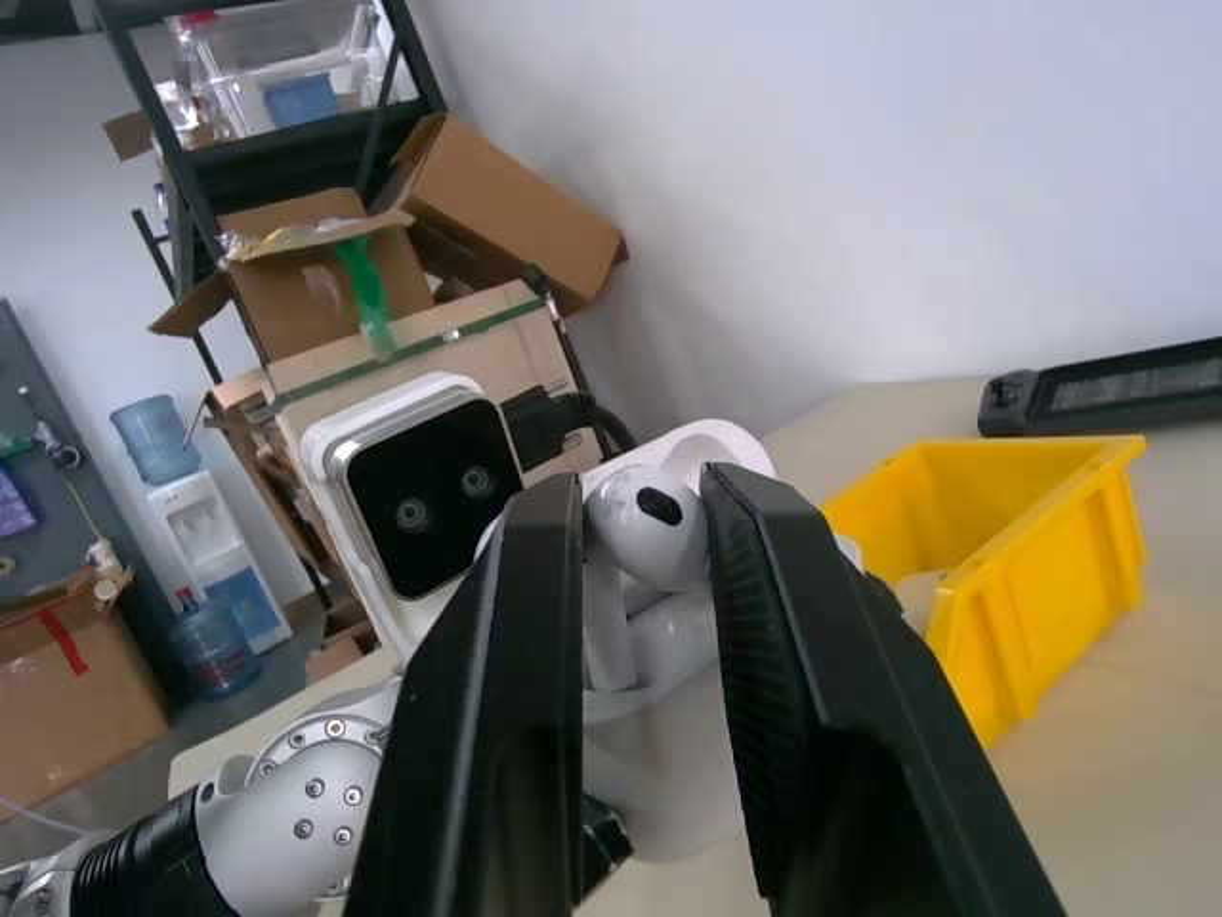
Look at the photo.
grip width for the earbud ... 0.013 meters.
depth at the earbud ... 0.092 meters.
